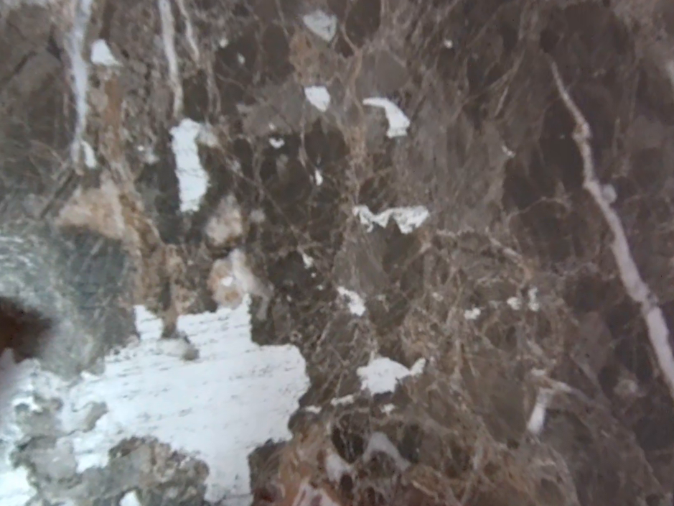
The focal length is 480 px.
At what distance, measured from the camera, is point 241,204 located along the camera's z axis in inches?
4.81

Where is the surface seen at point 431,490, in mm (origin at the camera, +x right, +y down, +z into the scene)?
(24, 55, 114)

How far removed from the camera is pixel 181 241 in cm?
12.0

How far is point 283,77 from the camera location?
0.127 metres

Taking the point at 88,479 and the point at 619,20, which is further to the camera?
the point at 619,20

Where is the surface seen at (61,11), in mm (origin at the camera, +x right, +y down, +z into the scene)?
(-64, -52, 127)

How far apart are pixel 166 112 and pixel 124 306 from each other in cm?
4.5

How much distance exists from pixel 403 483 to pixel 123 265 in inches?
3.26

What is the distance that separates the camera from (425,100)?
12.9cm

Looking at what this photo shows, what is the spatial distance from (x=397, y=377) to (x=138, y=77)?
0.303 ft

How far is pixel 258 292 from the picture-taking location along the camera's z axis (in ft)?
0.391

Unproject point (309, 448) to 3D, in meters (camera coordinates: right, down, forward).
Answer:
(-0.006, 0.044, 0.114)

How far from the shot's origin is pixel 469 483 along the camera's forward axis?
0.375 feet

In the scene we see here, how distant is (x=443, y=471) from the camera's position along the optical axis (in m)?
0.114

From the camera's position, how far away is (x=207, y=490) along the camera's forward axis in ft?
0.368

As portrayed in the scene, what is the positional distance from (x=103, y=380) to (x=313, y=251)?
5.6cm

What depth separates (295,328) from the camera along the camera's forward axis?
118mm

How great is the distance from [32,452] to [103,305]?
3.4 cm

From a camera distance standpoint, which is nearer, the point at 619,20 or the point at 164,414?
the point at 164,414

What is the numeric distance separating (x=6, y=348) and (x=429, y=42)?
12.3 cm
